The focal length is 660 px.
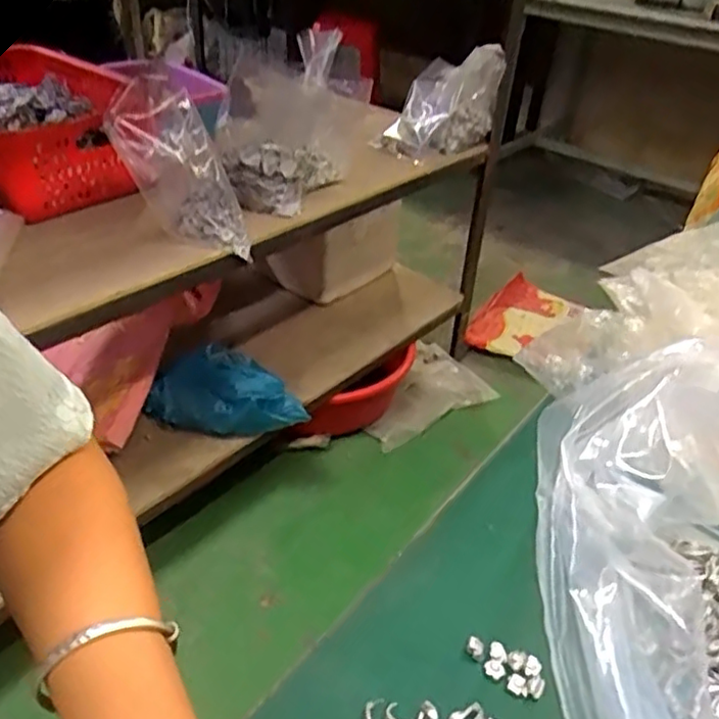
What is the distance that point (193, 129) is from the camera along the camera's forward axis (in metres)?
0.917

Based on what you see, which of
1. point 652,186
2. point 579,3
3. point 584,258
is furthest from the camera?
point 652,186

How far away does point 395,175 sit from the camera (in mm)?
1272

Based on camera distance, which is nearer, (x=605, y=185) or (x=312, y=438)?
(x=312, y=438)

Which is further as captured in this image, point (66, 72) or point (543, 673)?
point (66, 72)

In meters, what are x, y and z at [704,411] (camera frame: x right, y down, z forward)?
(0.134, 0.020, 0.256)

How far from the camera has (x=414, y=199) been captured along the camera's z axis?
2.299 meters

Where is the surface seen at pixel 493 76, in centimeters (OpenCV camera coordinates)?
(26.9, -56.8, 132.5)

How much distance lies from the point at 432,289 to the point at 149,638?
1.369 metres

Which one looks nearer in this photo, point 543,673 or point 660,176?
point 543,673

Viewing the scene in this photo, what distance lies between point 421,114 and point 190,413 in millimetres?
749

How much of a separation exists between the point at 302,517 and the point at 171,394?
0.350 metres

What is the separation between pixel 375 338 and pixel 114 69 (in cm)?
75.1

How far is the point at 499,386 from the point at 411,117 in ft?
2.199

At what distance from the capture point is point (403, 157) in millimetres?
1309

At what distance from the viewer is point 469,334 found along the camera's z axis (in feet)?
5.664

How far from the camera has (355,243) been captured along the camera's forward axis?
1.499m

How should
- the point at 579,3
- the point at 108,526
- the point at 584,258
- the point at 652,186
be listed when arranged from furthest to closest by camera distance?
the point at 652,186 > the point at 584,258 > the point at 579,3 > the point at 108,526

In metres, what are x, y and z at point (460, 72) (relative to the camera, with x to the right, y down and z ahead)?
(0.198, -0.565, 1.300)

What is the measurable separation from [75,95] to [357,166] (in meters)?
0.531

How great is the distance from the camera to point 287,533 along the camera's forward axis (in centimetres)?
125.8

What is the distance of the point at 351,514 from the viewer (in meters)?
1.299

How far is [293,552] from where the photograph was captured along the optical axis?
1.223m
